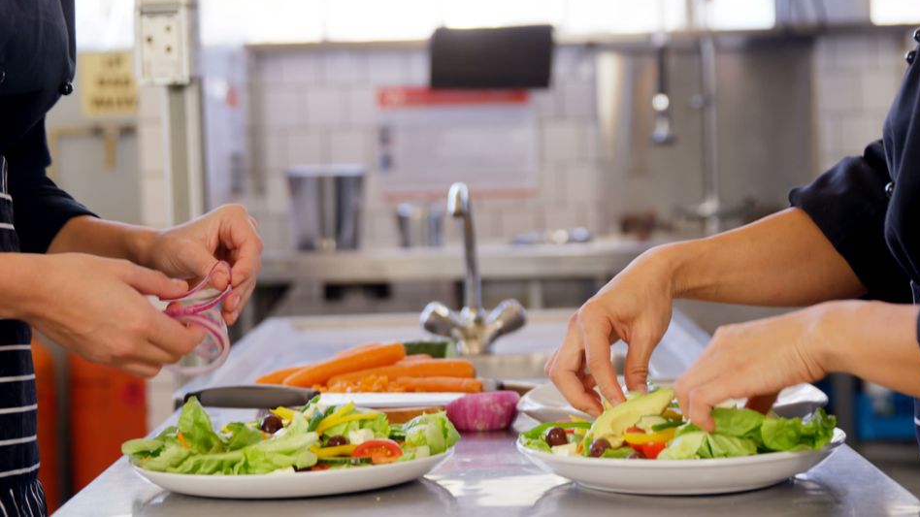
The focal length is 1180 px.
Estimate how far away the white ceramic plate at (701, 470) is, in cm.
108.8
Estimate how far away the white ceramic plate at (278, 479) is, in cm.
111.9
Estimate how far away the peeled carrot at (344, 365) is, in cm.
180.0
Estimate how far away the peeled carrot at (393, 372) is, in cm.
180.9
